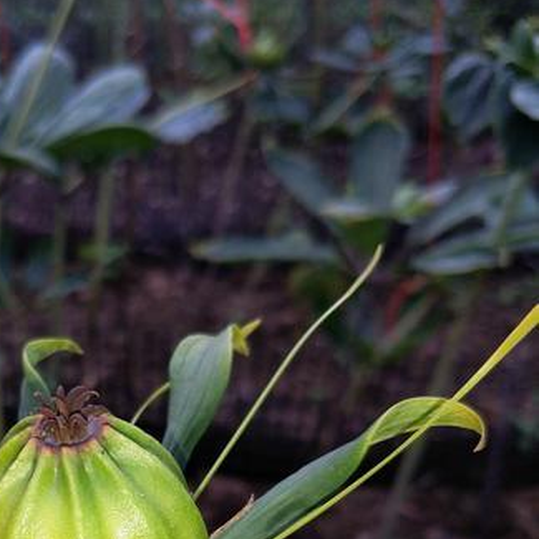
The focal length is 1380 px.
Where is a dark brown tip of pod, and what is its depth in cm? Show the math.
Pixel: (70, 418)
Opposite edges: (33, 433), (103, 407)
Span in pixels = √((103 − 33)² + (433 − 407)²) = 75 px
Real span ≈ 1.0 cm
Depth = focal length × real span / span in pixels = 1380 × 1.0 / 75 = 18.4 cm
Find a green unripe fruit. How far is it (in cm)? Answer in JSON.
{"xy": [80, 531], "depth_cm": 18.1}
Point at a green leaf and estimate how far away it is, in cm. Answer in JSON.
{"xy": [334, 473], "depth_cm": 20.4}
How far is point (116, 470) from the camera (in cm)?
18.5
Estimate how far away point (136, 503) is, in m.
0.18
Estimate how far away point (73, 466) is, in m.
0.18
